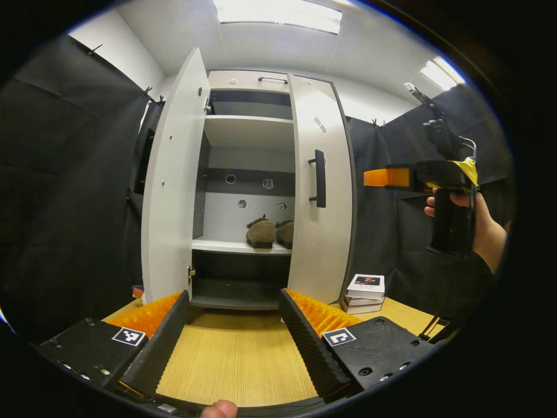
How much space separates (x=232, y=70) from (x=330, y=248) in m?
0.820

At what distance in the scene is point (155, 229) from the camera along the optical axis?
24.1 centimetres

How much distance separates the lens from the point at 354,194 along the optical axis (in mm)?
568

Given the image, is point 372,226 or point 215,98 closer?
point 215,98

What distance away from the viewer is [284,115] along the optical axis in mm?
739

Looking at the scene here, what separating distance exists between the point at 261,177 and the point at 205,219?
32.7 cm

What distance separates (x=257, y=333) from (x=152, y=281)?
39.8 centimetres

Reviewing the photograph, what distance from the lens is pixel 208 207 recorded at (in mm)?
772

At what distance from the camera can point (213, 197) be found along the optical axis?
77.5 cm

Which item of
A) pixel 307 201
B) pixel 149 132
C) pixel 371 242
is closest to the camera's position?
pixel 149 132

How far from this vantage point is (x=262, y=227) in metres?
0.511

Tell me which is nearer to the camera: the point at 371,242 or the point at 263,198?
the point at 263,198

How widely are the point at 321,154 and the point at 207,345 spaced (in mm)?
657

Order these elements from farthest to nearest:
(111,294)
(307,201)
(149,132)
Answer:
(111,294), (307,201), (149,132)

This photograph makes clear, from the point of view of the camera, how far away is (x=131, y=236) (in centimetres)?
76.4

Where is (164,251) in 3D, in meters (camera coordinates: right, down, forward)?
(-0.202, 0.089, 0.280)

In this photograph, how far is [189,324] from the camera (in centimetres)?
42.2

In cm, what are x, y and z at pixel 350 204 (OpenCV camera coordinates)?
(23.3, -1.6, 56.3)

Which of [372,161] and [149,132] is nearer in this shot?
[149,132]

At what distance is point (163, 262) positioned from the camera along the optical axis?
27.1 cm

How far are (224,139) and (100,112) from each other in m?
0.695

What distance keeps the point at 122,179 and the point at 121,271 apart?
0.576 m

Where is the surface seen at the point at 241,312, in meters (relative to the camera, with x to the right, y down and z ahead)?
(-0.114, 0.423, 0.566)
